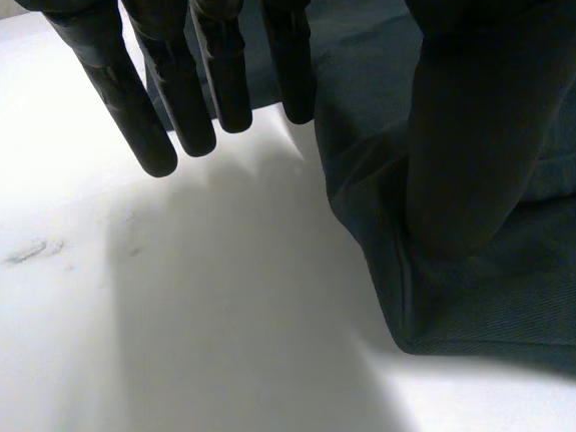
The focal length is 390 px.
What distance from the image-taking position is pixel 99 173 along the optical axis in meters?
0.21

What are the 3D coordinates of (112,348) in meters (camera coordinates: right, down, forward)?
(-0.062, 0.047, 0.138)

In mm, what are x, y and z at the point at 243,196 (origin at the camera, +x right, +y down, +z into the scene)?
(-21, -9, 185)

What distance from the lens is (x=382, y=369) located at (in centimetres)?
12.2

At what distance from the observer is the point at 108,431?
0.391 ft

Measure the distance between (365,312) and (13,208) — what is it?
18.4cm

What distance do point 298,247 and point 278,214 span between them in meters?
0.02

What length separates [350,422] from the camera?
0.11 metres

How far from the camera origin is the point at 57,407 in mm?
126

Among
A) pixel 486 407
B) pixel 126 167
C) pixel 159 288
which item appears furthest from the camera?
pixel 126 167

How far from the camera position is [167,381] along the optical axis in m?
0.13

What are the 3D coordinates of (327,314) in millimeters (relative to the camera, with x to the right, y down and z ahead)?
(14, 34, 137)

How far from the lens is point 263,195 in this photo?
0.18 metres

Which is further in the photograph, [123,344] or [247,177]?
[247,177]

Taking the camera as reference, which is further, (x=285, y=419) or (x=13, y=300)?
(x=13, y=300)

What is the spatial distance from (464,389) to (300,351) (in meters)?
0.05

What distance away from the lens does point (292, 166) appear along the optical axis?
197mm

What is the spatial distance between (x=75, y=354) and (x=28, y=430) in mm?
25

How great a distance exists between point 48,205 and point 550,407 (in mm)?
223

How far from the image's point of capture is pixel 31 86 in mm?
321

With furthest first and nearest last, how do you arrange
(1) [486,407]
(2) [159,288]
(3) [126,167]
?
(3) [126,167] → (2) [159,288] → (1) [486,407]

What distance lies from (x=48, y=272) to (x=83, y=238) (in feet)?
0.07

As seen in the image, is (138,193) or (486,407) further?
(138,193)
